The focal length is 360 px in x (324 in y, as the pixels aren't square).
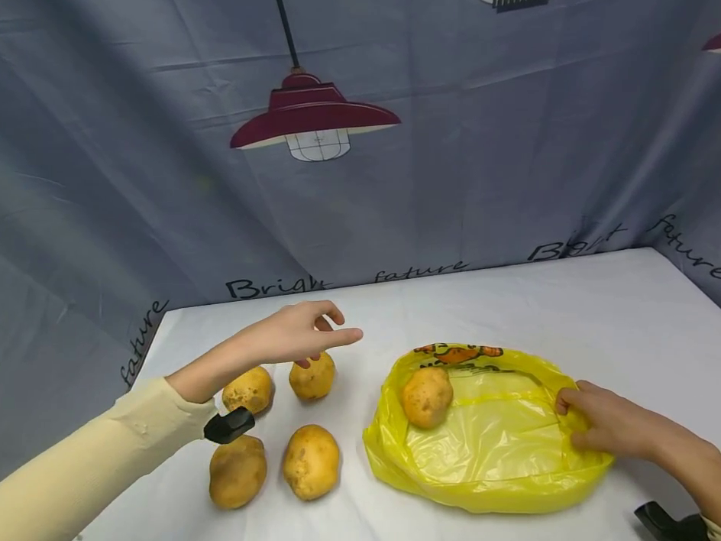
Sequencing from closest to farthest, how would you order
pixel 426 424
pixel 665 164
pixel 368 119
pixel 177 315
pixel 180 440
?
1. pixel 180 440
2. pixel 368 119
3. pixel 426 424
4. pixel 665 164
5. pixel 177 315

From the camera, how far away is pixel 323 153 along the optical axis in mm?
472

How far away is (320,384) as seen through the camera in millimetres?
544

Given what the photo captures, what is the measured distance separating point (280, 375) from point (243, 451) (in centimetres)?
15.1

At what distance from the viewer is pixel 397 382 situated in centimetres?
52.5

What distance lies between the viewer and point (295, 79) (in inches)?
15.71

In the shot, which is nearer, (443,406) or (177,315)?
(443,406)

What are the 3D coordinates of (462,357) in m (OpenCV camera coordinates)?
(0.154, 0.145, 0.536)

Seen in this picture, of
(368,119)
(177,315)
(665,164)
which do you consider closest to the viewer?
(368,119)

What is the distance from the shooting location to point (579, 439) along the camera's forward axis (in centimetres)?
42.2

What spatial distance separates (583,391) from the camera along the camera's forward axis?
17.59 inches

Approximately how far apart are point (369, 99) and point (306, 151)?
0.347ft

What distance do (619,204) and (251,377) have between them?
0.693 meters

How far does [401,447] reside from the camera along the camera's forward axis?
0.436 meters

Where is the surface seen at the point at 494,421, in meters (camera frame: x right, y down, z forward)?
(0.186, 0.232, 0.492)

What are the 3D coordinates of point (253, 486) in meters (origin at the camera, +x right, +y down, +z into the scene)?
(-0.130, 0.294, 0.454)

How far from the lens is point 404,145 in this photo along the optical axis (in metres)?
0.467

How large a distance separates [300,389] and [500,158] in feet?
1.517

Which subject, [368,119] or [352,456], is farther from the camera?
[352,456]

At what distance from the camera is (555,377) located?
0.479 meters

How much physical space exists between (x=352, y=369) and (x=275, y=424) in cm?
14.2

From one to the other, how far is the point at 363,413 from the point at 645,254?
64.8 centimetres
